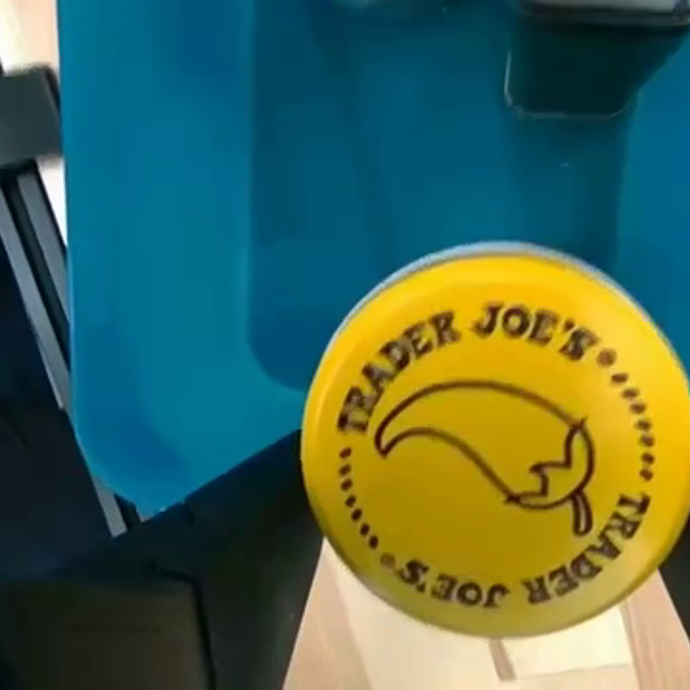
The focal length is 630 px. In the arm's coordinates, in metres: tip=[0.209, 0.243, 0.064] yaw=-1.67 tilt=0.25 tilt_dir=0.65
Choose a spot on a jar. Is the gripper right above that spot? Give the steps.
Jar: at (499, 455)
Spot straight below the gripper: (486, 454)
Error right in the picture ≈ 0.004 m
Error up in the picture ≈ 0.011 m
Picture right, in the arm's axes = (cos(yaw), sin(yaw)) = (cos(-1.67), sin(-1.67)) = (-0.099, -0.995)
Picture up, in the arm's axes = (-sin(yaw), cos(yaw)) = (0.995, -0.099)
Move = error right × picture right + error up × picture up = 0.004 × (-0.099, -0.995) + 0.011 × (0.995, -0.099) = (0.011, -0.005) m
Target = tip + move = (0.209, 0.243) + (0.011, -0.005) = (0.220, 0.238) m
Length of the move = √(0.011² + (-0.005)²) = 0.012 m
Lined up (within 0.02 m)? 0.012 < 0.02, so yes
